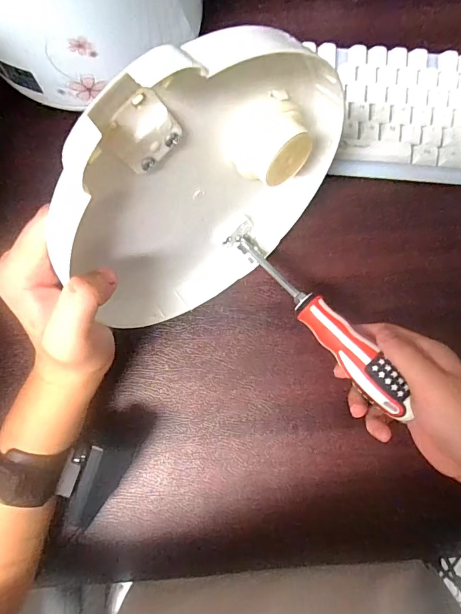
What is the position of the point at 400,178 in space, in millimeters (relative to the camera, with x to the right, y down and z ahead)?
(157, -119, 380)

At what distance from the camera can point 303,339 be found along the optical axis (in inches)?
14.06

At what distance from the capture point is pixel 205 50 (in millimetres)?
177

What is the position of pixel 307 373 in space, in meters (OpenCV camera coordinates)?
(0.066, 0.057, 0.353)

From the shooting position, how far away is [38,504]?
27.1 centimetres

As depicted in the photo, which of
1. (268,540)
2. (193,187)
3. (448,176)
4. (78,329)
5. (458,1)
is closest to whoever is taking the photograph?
(78,329)

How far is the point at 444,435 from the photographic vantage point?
26.6 centimetres

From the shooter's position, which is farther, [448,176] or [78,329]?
[448,176]

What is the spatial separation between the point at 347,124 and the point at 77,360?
0.314 metres

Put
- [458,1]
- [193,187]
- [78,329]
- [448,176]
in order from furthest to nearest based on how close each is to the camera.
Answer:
[458,1]
[448,176]
[193,187]
[78,329]

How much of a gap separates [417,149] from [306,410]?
25.4 cm

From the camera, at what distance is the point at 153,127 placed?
196 mm

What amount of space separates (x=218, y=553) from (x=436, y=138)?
1.334 feet

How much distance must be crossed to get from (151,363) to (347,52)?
1.129 ft

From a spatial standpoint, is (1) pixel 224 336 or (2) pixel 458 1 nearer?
(1) pixel 224 336

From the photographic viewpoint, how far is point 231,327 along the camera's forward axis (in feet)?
1.182

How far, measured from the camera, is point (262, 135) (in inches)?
9.89

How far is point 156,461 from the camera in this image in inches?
13.34

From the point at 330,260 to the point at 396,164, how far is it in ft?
0.351

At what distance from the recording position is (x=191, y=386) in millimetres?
351

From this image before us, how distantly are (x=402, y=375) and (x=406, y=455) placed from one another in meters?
0.086

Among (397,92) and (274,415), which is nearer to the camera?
(274,415)

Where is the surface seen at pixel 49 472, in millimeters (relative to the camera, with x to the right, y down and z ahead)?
(-120, 110, 272)
